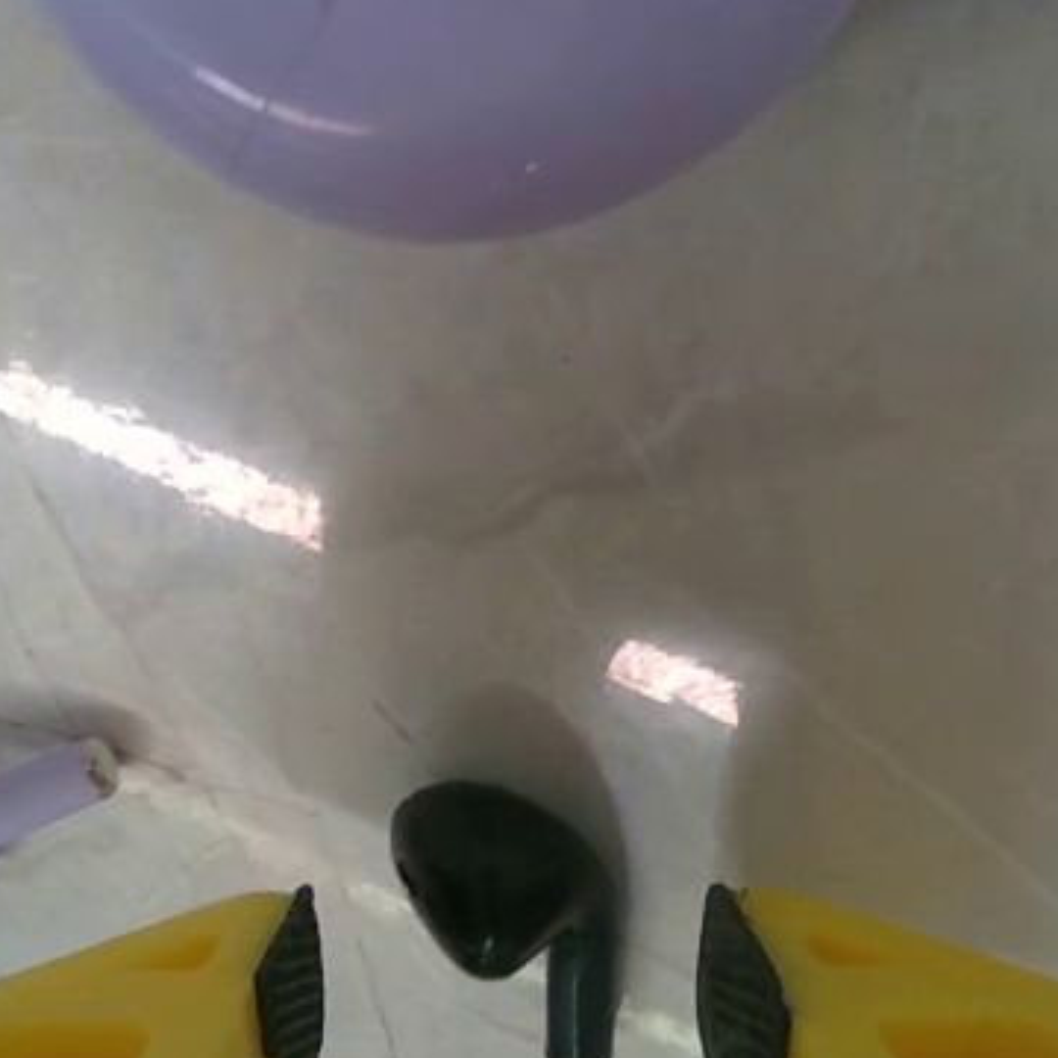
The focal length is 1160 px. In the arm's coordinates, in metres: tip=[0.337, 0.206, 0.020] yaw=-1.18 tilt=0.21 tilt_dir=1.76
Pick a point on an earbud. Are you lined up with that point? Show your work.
Earbud: pixel (506, 886)
Spot straight below the gripper: (507, 951)
Error right in the image ≈ 0.000 m
Error up in the image ≈ 0.007 m
Image right, in the arm's axes = (cos(yaw), sin(yaw)) = (cos(-1.18), sin(-1.18)) = (0.381, -0.925)
Image up, in the arm's axes = (-sin(yaw), cos(yaw)) = (0.925, 0.381)
Move = error right × image right + error up × image up = 0.000 × (0.381, -0.925) + 0.007 × (0.925, 0.381) = (0.006, 0.003) m
New position = tip + move = (0.337, 0.206) + (0.006, 0.003) = (0.343, 0.209) m
Length of the move = √(0.006² + 0.003²) = 0.007 m
Lined up (within 0.02 m)? 0.007 < 0.02, so yes
